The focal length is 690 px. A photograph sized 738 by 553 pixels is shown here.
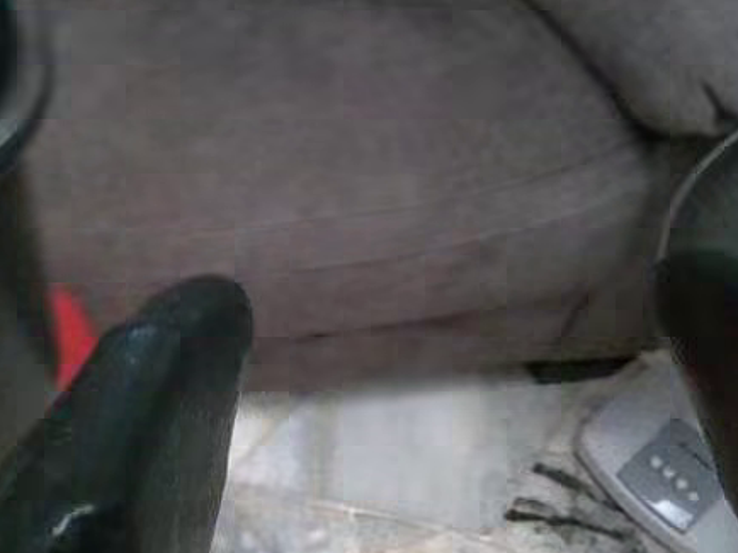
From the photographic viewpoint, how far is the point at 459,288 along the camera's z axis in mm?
653

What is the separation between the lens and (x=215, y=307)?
0.276 feet

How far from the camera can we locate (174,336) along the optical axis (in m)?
0.07

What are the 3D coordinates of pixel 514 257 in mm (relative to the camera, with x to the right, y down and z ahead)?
(134, -17, 638)

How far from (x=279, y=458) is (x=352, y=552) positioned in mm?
146

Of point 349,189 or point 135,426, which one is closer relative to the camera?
point 135,426

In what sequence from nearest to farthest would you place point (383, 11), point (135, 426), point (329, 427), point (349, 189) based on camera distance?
point (135, 426), point (349, 189), point (383, 11), point (329, 427)

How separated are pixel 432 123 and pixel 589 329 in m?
0.36

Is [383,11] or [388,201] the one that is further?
[383,11]

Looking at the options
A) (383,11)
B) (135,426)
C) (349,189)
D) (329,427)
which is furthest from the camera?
(329,427)

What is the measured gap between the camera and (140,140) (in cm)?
54.7

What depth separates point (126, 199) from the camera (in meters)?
0.53

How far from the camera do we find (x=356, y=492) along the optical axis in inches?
32.02

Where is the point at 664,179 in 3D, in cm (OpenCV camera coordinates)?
(26.8, -8.8, 63.4)

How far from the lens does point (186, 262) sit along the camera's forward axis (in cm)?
55.6

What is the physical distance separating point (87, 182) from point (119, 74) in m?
0.11

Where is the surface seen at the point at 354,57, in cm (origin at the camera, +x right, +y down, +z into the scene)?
(-1.3, -19.9, 63.1)

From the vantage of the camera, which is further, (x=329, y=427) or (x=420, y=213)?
(x=329, y=427)

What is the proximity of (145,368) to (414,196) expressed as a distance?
1.700ft

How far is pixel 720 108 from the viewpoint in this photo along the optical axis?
574 millimetres

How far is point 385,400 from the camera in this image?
0.91m

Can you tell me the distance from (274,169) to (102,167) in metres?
0.14

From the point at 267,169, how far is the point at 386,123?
111 mm
